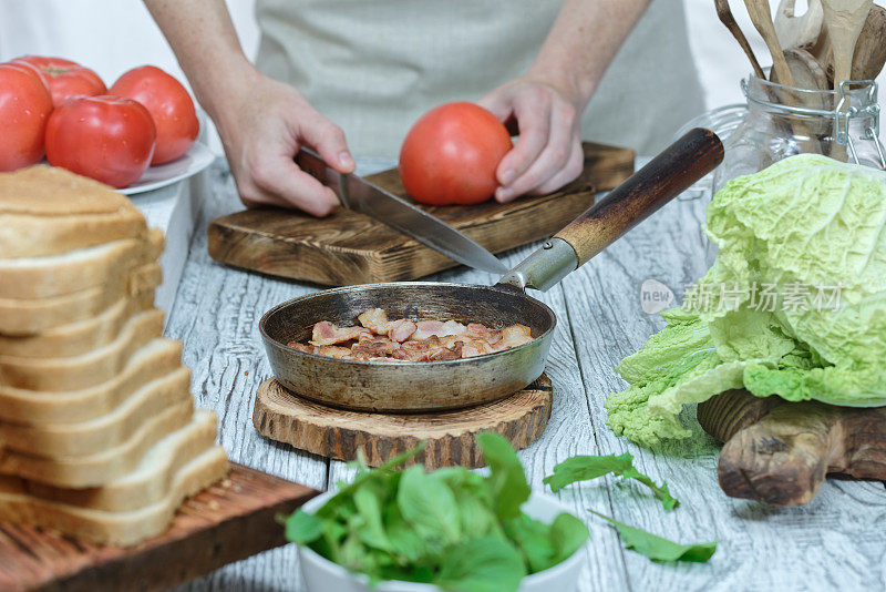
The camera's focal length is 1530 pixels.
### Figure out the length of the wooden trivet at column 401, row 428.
17.4 cm

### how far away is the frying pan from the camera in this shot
102.7 cm

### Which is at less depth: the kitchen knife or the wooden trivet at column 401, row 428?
The wooden trivet

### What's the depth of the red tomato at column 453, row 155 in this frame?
127.6 cm

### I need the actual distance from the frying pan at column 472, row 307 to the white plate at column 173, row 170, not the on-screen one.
38.4 cm

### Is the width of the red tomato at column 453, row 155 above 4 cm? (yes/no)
Yes

